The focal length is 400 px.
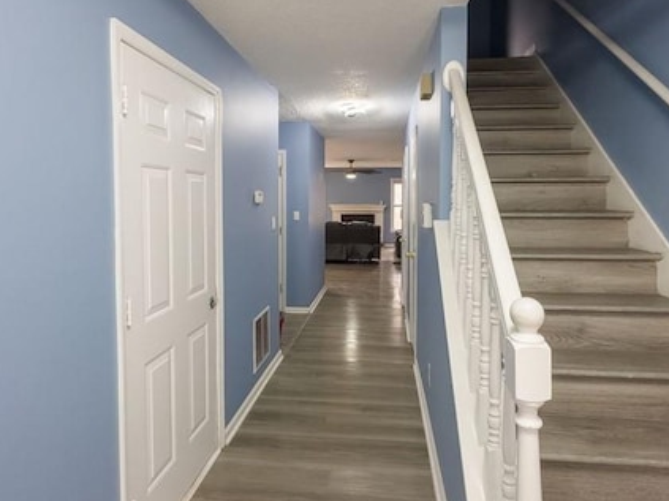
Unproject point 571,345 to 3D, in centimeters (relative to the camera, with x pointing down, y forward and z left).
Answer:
(37, 164, -97)

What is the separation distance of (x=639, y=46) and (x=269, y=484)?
283 centimetres

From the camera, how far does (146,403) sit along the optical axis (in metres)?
1.66

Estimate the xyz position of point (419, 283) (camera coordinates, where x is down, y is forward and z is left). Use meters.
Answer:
(0.22, 2.87, -0.62)

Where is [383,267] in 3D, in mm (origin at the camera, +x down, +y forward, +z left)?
(311, 8572, -1072)

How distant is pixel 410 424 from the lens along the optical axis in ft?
8.79

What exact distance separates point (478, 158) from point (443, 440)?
1327mm

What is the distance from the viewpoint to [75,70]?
1164mm

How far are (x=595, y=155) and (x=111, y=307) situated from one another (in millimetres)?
2551

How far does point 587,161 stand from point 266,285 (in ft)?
8.05

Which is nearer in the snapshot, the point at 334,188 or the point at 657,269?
the point at 657,269

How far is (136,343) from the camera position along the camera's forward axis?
156 centimetres

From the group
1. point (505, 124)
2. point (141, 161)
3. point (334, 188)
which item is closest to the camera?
point (141, 161)

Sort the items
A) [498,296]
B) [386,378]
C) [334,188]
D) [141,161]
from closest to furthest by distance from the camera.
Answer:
[498,296], [141,161], [386,378], [334,188]

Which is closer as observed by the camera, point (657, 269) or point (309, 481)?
point (657, 269)

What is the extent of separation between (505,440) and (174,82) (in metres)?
1.78

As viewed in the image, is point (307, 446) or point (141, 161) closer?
point (141, 161)

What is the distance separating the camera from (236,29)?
2.08 meters

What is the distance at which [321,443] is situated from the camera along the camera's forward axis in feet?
8.17

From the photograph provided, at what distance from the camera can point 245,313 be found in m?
2.82

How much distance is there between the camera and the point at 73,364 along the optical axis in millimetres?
1255

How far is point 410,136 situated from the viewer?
4.02 metres

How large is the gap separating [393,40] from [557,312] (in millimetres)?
1682
